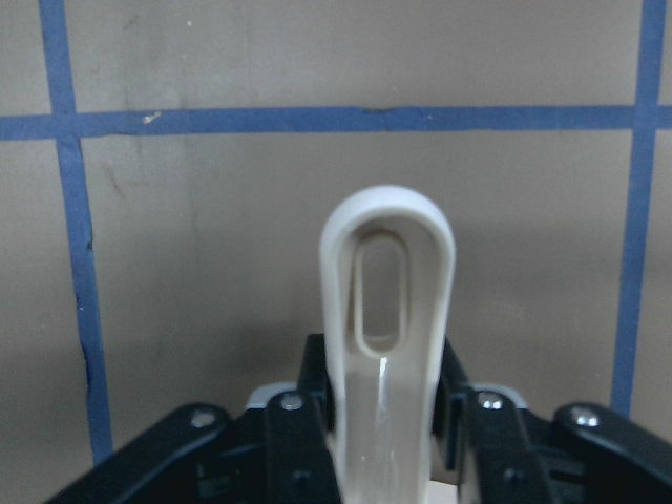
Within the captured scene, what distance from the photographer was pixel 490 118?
195mm

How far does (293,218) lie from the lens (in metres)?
0.20

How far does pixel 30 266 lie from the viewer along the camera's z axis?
20.2 centimetres

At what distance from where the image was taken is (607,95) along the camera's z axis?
19.4cm

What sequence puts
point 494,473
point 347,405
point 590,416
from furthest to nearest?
1. point 347,405
2. point 590,416
3. point 494,473

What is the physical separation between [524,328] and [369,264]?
7.2cm

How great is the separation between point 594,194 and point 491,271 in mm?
52

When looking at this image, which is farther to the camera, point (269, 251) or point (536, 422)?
point (269, 251)

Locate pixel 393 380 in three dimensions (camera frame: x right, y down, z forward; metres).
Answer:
(0.016, 0.040, 0.151)

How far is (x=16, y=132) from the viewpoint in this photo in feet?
0.64

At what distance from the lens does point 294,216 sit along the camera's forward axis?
0.655 feet

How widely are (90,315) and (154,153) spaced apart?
0.07 m

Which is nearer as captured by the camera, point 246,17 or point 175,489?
point 175,489

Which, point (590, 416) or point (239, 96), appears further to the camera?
point (239, 96)

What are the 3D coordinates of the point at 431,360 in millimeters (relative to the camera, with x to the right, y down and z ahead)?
(25, 30, 134)

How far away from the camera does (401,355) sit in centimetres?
15.0

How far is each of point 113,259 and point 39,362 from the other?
57 millimetres

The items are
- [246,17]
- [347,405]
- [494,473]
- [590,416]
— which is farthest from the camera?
[246,17]

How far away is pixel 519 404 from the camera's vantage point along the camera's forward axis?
0.356 feet

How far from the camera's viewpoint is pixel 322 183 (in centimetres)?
19.8

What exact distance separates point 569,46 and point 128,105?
0.18 meters

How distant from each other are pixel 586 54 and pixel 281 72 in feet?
0.40

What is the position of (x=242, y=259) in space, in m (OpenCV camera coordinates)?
(-0.041, 0.004, 0.202)
